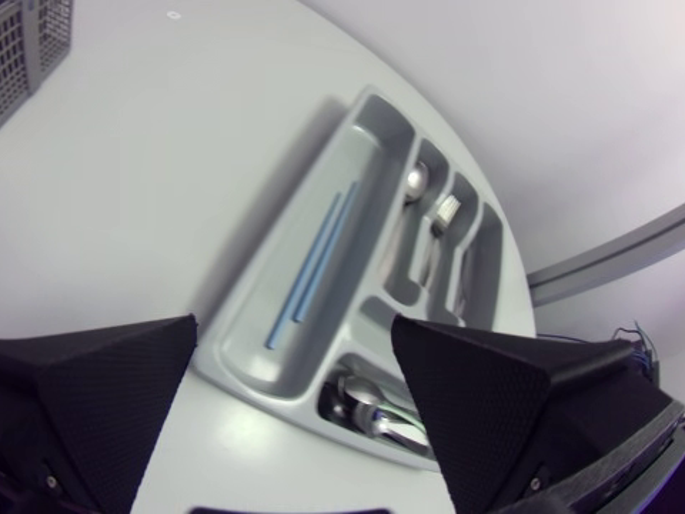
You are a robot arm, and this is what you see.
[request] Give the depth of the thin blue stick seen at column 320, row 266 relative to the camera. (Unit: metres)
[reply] Around 0.295 meters.
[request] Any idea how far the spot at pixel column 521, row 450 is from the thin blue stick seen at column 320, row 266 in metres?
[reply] Around 0.256 meters.
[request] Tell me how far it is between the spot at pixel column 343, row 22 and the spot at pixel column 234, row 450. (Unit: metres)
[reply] Around 0.674 meters.
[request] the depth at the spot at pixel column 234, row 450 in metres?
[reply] Around 0.203 meters.
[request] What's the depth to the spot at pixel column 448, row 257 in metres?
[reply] Around 0.395 meters.
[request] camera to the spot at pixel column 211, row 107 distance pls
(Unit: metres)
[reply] Around 0.285 meters.
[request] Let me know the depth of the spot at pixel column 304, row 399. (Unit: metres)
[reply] Around 0.215 meters.
